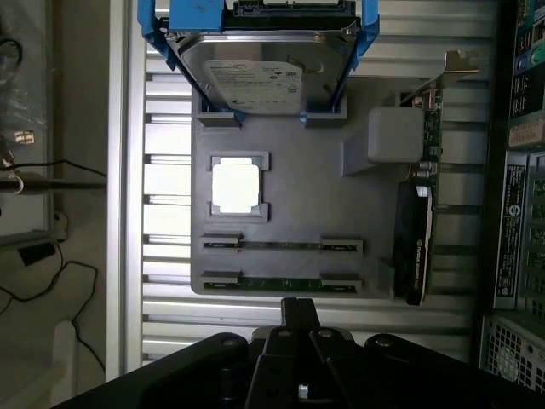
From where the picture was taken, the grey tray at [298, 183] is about 0.314 m away.
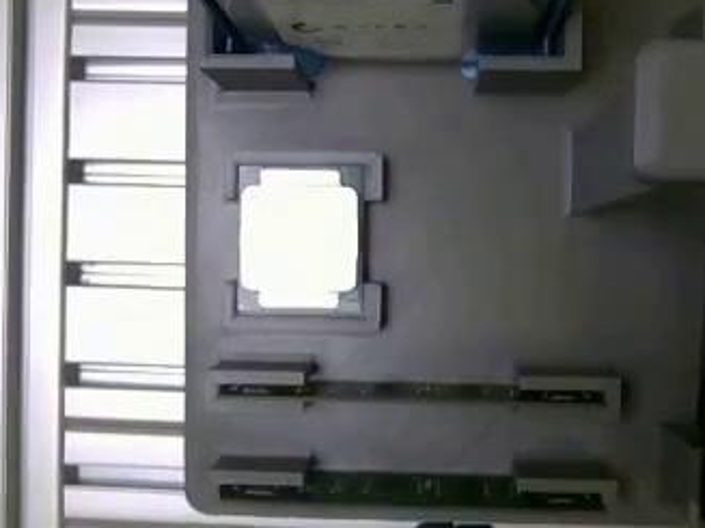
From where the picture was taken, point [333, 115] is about 0.317 m away.
